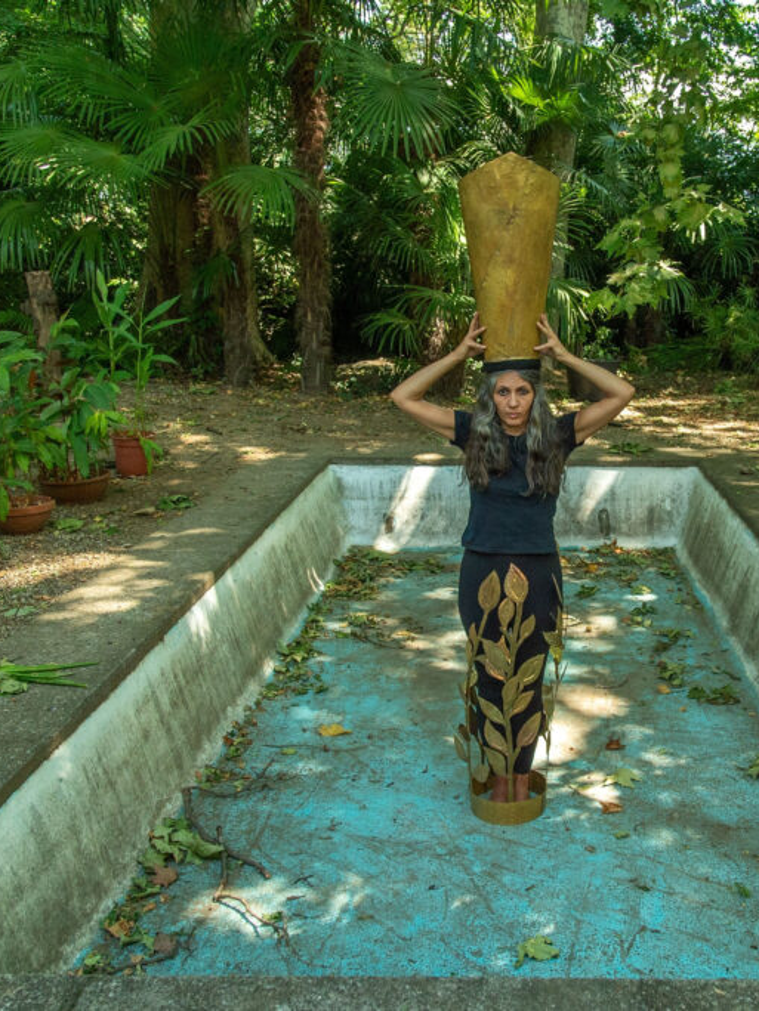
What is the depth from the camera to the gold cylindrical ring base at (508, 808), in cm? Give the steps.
Opposite edges: (471, 810), (546, 783)
True size across the view ≈ 31.7 cm
Size in pixels = √((546 − 471)² + (810 − 783)²) = 80 px
Focal length ≈ 980 px
Distance from the camera = focal length × true size ÷ size in pixels = 980 × 31.7 ÷ 80 = 388.3 cm
